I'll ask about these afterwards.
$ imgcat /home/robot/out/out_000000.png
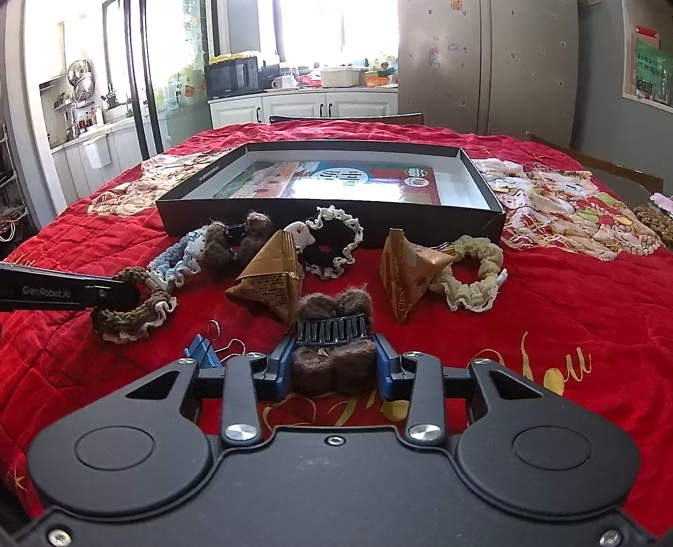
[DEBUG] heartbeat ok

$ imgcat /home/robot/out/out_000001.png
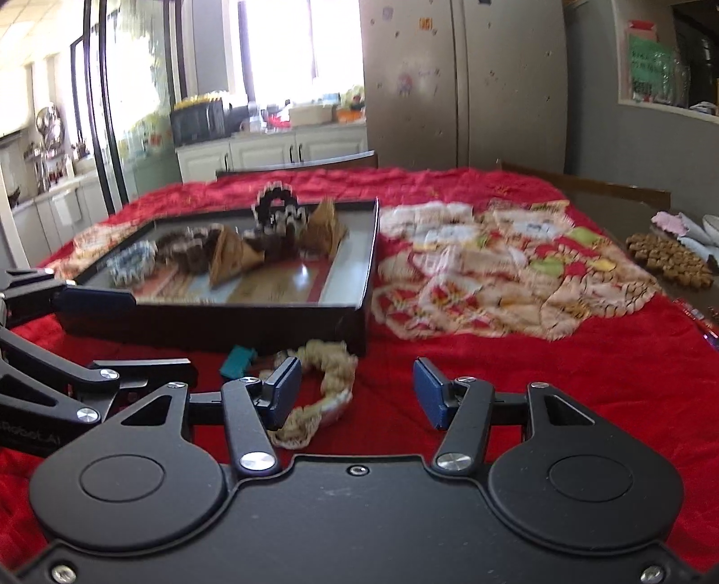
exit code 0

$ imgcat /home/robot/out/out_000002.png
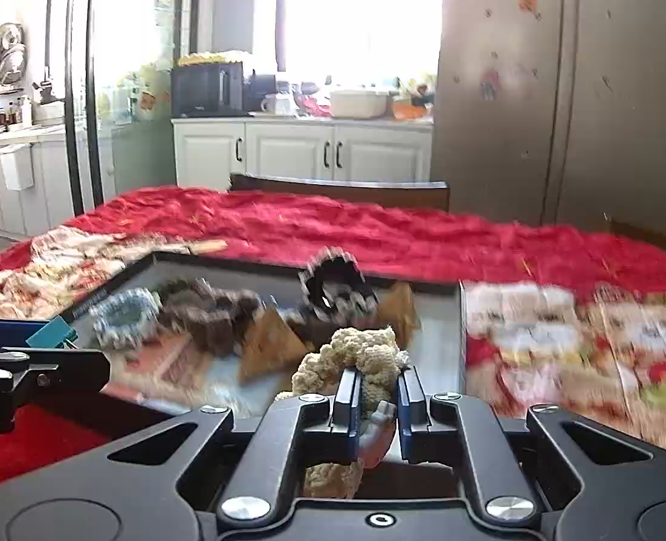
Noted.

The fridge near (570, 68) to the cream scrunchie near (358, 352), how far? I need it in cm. 141.9 centimeters
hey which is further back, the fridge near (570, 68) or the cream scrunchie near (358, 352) The fridge, I'd say.
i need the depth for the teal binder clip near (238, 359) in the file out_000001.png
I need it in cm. Roughly 20.8 centimeters.
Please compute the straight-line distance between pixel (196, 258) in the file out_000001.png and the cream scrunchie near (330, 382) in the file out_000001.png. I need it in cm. 21.7 centimeters or so.
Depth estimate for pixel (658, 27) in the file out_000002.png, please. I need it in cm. I'd estimate 99.7 centimeters.
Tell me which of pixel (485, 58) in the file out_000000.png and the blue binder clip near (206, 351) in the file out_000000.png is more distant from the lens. Pixel (485, 58) in the file out_000000.png is further.
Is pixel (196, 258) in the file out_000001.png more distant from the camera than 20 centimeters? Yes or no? yes
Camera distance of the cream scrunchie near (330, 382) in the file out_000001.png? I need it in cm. Somewhere near 17.6 centimeters.
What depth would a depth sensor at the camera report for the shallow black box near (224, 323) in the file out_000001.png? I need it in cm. Approximately 20.8 centimeters.
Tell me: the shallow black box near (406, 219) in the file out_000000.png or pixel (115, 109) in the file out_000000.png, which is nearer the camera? Should be the shallow black box near (406, 219) in the file out_000000.png.
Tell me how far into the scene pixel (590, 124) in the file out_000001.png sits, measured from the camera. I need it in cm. 103.9 centimeters.
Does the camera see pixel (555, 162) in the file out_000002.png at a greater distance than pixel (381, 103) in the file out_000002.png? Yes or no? no
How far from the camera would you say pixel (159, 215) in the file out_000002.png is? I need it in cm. Its depth is about 67.3 centimeters.
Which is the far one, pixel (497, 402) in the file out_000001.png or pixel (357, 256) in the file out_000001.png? Pixel (357, 256) in the file out_000001.png is further.
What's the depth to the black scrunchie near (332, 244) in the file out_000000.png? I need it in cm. About 22.4 centimeters from the camera.
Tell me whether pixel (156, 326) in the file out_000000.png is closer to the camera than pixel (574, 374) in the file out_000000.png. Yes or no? no
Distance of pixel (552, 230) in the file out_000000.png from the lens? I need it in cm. Depth: 27.3 centimeters.
